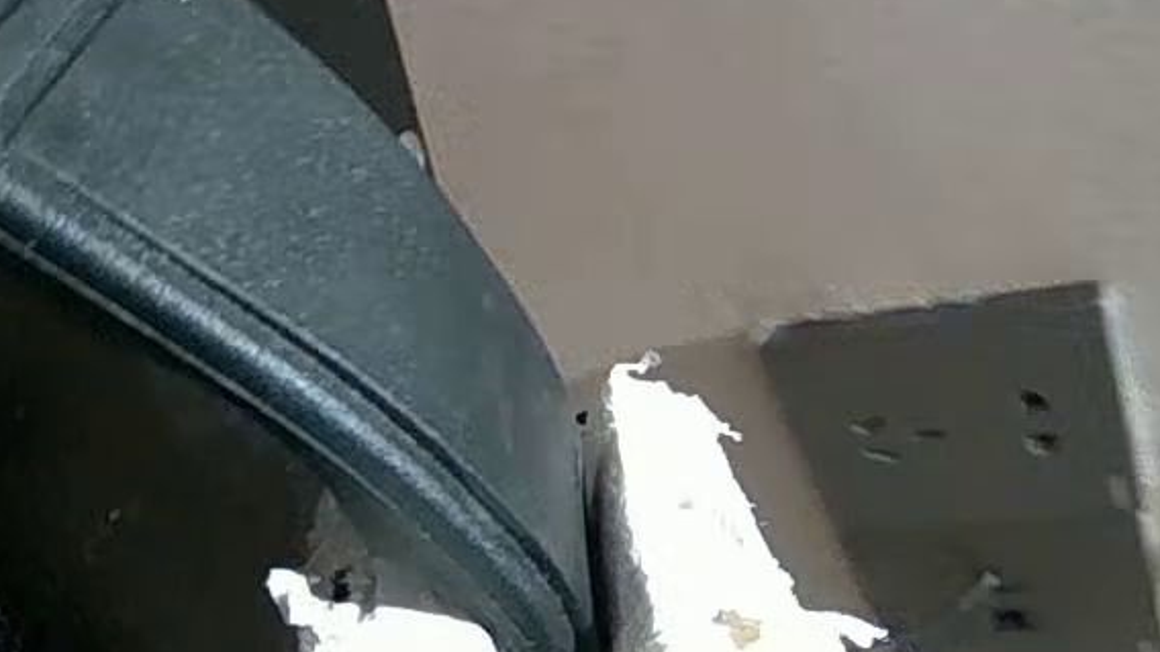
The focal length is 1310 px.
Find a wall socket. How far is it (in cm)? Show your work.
Location: (948, 397)
Opposite edges: (831, 518), (1131, 468)
Size in pixels = sqrt((1131 - 831)^2 + (518 - 468)^2) = 304 px
True size: about 9.1 cm
Depth = focal length * true size / size in pixels = 1310 * 9.1 / 304 = 39.2 cm
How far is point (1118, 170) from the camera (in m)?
0.308
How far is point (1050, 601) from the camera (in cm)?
43.7
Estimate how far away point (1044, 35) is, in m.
0.287
